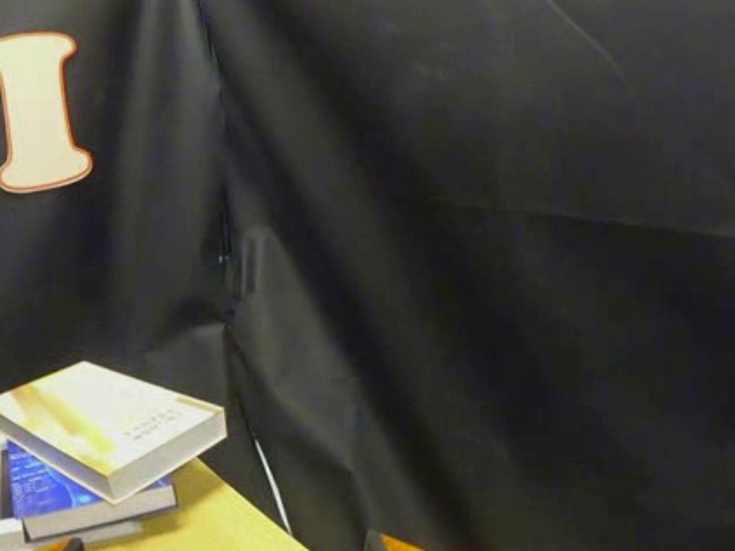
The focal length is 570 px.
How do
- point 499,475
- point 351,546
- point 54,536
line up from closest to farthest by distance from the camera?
1. point 54,536
2. point 499,475
3. point 351,546

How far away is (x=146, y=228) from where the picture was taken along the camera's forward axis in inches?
34.33

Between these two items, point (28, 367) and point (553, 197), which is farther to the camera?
point (28, 367)

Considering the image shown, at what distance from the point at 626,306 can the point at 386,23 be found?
0.47 meters

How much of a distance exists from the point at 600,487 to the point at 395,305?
0.38 metres

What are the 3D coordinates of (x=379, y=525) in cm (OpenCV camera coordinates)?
(3.9, 44.0, 78.7)

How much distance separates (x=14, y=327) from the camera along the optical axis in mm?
703

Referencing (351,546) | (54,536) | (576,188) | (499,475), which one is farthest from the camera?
(351,546)

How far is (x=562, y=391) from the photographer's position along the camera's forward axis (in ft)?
1.97

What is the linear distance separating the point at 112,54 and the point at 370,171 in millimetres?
522

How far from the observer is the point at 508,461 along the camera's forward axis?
25.62 inches

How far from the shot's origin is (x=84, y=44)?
2.500 ft

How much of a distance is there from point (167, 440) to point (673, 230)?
0.56 metres

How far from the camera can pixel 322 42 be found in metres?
0.70

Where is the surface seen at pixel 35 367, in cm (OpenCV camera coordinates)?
(-51.5, 16.2, 73.5)

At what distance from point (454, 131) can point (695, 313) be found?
0.35m

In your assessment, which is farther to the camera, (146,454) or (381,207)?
(381,207)

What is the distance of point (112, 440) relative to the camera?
47.8cm

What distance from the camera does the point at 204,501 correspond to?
1.803 ft

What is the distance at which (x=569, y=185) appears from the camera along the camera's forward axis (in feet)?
1.81

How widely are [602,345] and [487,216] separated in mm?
205

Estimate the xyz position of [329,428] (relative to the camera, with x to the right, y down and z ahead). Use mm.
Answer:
(-54, 275, 843)

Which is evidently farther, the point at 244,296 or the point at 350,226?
the point at 244,296
